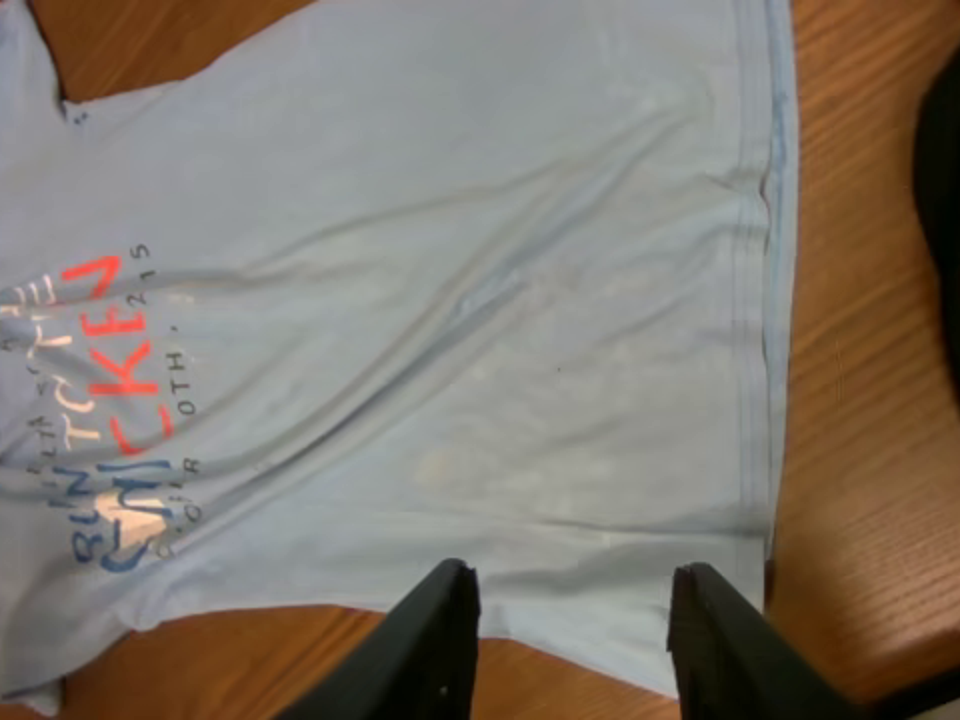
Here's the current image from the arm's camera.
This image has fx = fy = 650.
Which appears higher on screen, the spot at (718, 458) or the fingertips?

the spot at (718, 458)

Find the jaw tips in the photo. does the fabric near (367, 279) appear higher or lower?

higher

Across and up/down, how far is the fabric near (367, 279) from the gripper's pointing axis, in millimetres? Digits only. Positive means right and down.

-130, 52

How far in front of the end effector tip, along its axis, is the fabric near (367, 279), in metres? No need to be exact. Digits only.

0.32

